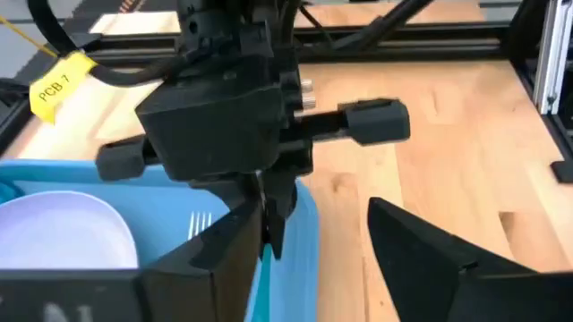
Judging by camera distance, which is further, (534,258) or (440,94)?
(440,94)

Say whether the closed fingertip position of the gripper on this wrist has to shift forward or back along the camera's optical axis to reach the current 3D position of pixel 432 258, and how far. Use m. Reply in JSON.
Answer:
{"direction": "back", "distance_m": 0.045}

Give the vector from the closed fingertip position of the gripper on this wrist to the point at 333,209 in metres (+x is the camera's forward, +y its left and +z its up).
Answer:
(0.205, -0.038, -0.031)

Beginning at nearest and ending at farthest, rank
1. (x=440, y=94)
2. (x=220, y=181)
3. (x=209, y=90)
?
(x=209, y=90) < (x=220, y=181) < (x=440, y=94)

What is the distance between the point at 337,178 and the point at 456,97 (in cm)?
20.2

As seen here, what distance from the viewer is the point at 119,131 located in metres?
0.412

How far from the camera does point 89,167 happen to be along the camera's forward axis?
0.347m

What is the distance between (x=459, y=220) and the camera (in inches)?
11.54

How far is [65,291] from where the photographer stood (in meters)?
0.035

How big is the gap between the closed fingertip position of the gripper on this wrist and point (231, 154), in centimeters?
4.1

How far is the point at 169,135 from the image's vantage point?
11.5 centimetres

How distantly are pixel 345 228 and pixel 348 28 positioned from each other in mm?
328

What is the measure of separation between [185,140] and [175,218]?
234 millimetres

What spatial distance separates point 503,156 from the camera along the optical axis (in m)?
0.329

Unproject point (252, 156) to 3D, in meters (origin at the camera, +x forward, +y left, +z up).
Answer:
(0.117, 0.015, 0.003)

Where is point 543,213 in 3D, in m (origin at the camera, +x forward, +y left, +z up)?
(0.288, -0.255, -0.050)

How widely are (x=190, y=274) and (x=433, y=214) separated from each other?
0.299 meters

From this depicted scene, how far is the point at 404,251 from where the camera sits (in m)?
0.077

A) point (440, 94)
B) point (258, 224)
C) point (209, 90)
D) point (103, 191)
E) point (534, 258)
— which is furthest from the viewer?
point (440, 94)

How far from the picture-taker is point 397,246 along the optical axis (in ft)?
0.266

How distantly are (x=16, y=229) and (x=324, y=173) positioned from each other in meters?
0.346

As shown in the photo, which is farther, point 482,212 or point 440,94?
point 440,94

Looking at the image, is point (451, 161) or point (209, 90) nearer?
point (209, 90)

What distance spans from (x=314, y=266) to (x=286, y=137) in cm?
14.3

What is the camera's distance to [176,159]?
0.395ft

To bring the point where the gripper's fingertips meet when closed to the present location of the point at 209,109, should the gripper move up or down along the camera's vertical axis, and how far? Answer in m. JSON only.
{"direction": "up", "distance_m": 0.039}

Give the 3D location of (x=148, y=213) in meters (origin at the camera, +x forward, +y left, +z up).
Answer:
(0.329, 0.161, -0.057)
